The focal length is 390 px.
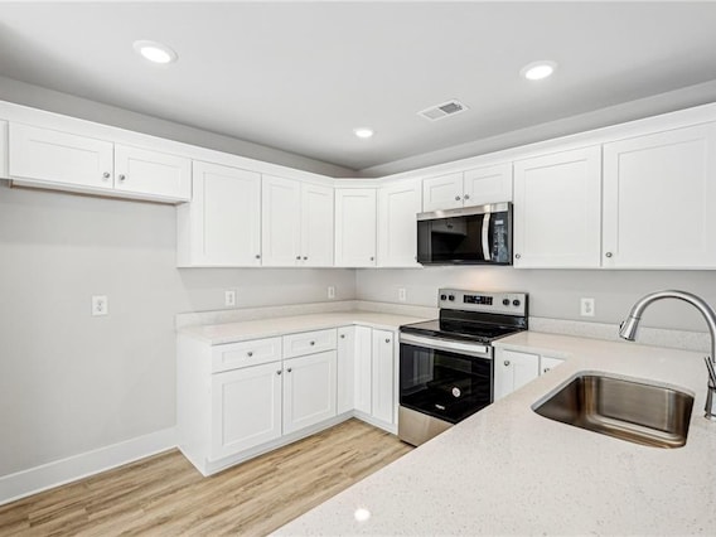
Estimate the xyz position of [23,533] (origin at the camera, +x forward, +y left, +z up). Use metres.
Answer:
(2.00, 1.72, -1.36)

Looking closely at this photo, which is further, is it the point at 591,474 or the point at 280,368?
the point at 280,368

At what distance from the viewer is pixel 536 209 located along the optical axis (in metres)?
2.60

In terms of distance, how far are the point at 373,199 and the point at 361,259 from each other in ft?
1.85

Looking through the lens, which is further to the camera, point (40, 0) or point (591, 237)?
point (591, 237)

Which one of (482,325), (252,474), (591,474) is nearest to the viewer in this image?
(591,474)

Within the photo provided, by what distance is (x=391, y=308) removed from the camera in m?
3.88

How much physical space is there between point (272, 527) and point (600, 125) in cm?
321

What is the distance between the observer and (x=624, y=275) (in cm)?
249

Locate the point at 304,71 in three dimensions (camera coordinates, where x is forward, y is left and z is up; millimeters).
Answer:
(2131, 294, 1088)

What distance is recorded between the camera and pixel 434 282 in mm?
3542

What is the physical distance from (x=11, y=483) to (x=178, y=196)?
1.95 m

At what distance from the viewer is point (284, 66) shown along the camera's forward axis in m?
2.08

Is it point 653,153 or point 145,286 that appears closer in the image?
point 653,153

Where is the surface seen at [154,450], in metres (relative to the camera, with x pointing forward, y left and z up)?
(2.82, 1.48, -1.32)

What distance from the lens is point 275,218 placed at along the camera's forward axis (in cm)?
319

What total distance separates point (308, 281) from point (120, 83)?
2158mm

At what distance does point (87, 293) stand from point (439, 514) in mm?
2672

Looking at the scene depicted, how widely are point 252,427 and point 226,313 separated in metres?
0.95

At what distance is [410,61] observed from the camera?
6.59 feet

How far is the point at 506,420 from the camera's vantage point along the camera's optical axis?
1.18 m

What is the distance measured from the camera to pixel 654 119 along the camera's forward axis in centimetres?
211

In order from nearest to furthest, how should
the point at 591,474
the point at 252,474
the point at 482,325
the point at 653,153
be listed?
the point at 591,474 → the point at 653,153 → the point at 252,474 → the point at 482,325
